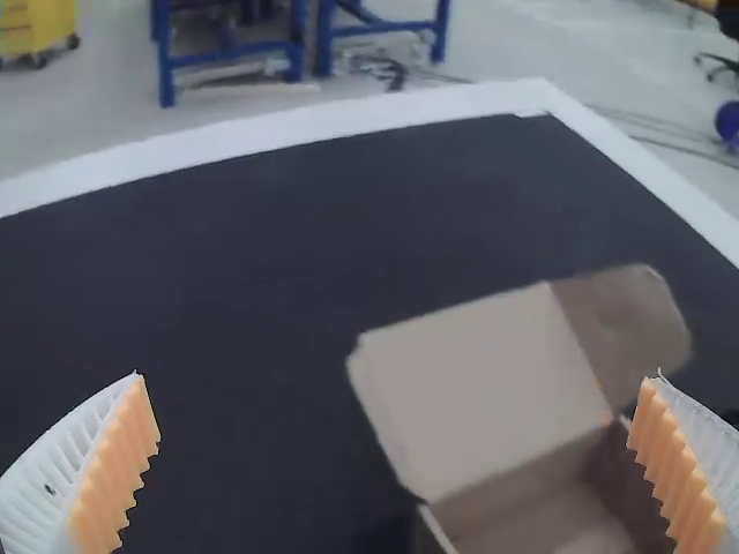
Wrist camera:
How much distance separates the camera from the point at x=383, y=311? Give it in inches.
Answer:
26.5 in
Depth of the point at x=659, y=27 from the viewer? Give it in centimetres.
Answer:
556.2 cm
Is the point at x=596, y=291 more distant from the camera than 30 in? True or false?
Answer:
False
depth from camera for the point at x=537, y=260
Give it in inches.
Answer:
29.8 in
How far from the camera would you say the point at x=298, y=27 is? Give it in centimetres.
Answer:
335.0 cm
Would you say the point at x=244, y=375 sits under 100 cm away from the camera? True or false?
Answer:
True
